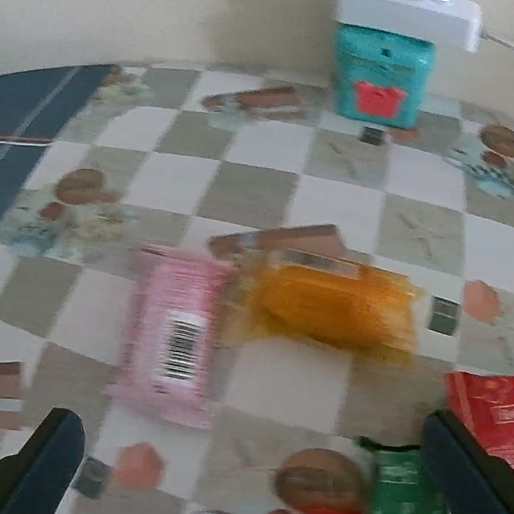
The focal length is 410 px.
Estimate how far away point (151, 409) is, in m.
0.221
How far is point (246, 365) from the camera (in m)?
0.244
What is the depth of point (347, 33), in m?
0.269
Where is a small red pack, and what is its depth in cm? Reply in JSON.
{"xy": [513, 415], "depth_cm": 16.3}
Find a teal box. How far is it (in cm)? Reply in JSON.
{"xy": [383, 70], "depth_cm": 27.4}
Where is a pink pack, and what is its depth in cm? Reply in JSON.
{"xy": [163, 375], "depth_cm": 21.2}
